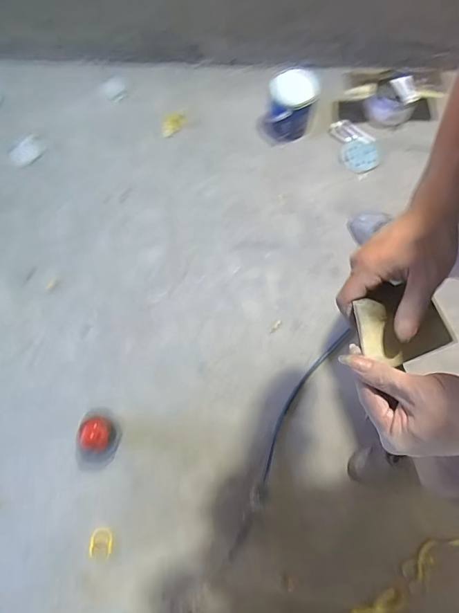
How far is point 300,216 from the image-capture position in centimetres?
125.7

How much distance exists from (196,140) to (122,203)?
1.095 ft

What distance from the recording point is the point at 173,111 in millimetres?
1349

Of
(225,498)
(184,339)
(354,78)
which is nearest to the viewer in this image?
(225,498)

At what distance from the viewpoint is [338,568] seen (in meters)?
0.93

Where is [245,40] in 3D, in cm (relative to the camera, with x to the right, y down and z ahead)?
(5.2, -88.4, 130.0)

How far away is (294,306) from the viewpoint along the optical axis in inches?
44.97

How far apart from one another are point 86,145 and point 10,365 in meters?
0.76

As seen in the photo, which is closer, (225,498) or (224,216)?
(225,498)

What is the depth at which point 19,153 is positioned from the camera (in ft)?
4.32

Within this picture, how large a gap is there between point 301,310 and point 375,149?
61.7 centimetres

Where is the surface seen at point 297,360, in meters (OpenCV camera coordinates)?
(0.190, 0.152, 1.093)

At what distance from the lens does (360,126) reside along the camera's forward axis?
52.36 inches

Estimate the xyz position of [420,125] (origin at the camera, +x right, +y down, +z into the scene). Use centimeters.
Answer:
(64.3, -60.8, 131.6)

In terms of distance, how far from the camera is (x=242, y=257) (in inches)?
47.54

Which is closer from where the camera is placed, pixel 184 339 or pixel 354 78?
pixel 184 339

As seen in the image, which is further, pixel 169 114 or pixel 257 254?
pixel 169 114

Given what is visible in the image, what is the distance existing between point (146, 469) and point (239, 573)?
1.116ft

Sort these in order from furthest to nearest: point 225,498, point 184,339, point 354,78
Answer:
point 354,78 → point 184,339 → point 225,498

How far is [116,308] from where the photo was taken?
1136 millimetres

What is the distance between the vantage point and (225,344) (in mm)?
1126

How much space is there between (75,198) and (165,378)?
0.66 meters

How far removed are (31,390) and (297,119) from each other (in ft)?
3.74
